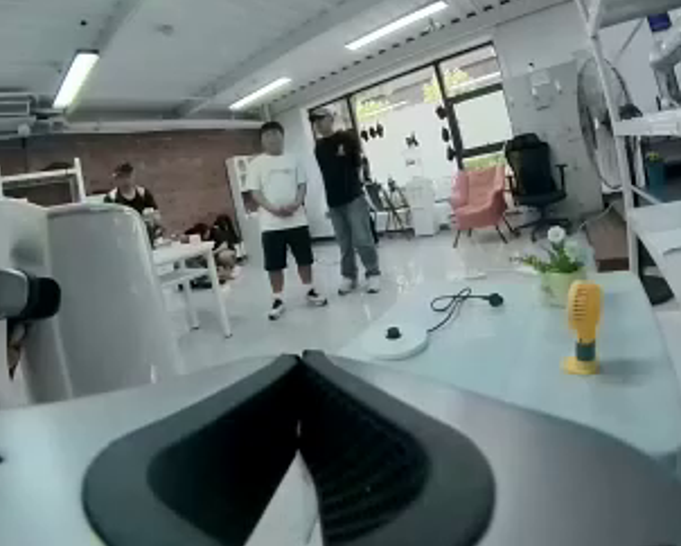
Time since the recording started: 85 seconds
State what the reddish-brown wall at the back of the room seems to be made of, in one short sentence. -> The wall seems to be made of brick.
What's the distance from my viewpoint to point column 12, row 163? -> 2.89m.
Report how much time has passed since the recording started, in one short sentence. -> 85 seconds have passed since the recording started.
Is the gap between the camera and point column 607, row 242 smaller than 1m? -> Nope.
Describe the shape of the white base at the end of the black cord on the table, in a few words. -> Round, flat disc
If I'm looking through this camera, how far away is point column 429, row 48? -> 4.06m.
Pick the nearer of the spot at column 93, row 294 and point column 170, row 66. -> The spot at column 93, row 294.
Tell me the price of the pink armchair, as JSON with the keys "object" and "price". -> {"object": "pink armchair", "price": "can't tell from the photo"}
